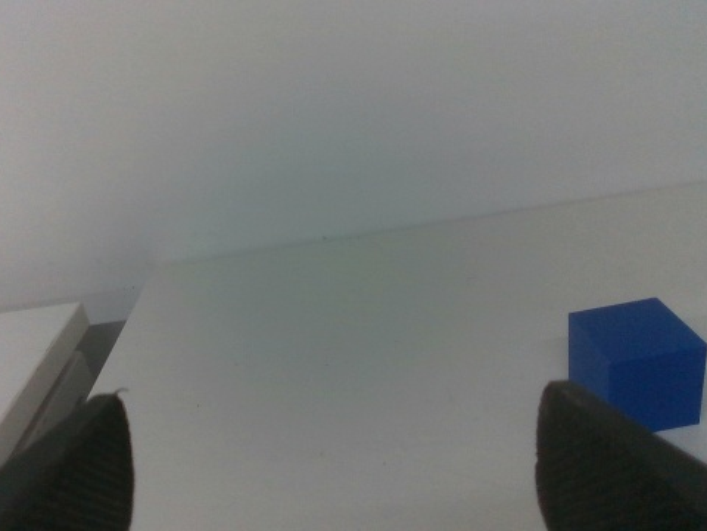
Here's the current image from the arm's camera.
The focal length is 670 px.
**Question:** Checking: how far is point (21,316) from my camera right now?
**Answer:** About 591 millimeters.

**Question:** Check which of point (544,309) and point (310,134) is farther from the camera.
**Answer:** Point (310,134).

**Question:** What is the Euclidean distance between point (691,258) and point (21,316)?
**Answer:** About 560 millimeters.

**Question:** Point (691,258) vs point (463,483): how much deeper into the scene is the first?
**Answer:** About 162 millimeters.

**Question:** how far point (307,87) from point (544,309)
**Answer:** About 274 millimeters.

